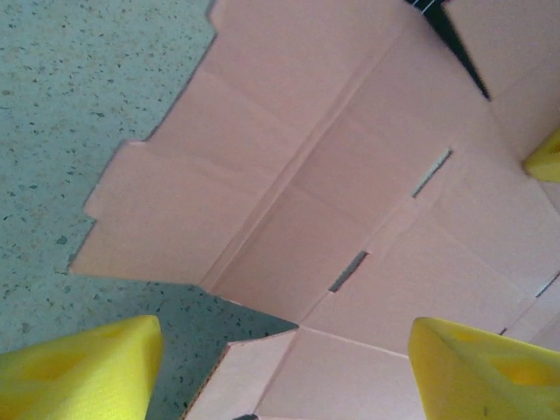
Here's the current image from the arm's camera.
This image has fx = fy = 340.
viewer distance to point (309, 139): 4 in
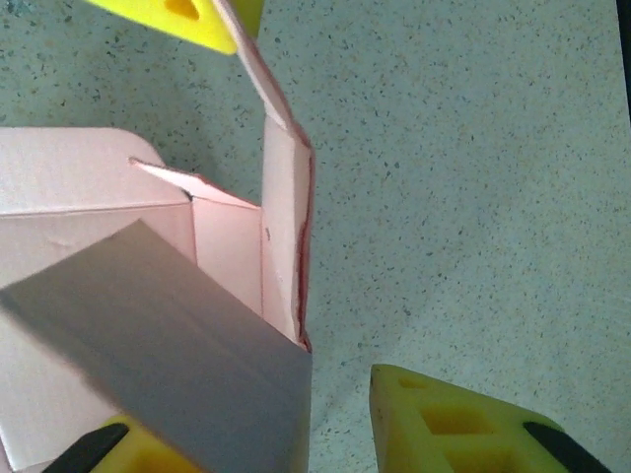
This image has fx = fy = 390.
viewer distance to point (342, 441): 11 in
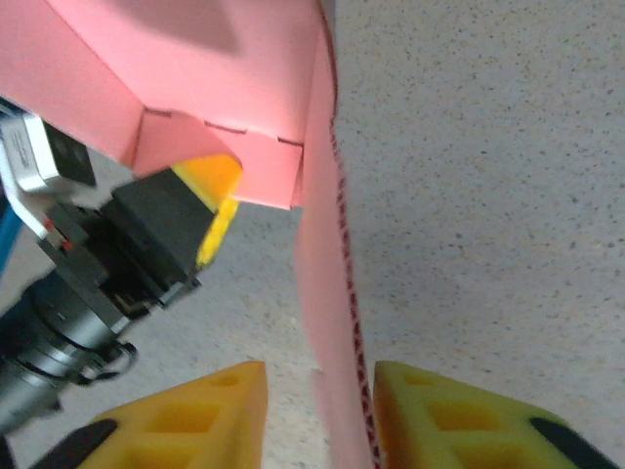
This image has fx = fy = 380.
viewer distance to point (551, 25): 12 in
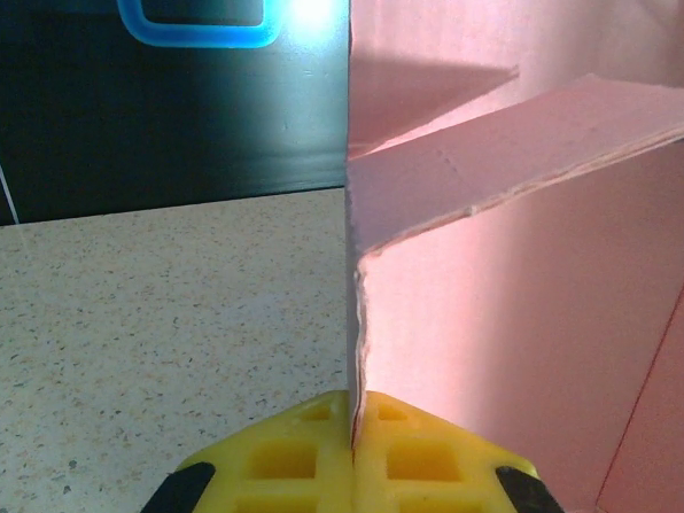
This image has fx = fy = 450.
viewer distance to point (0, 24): 13 in
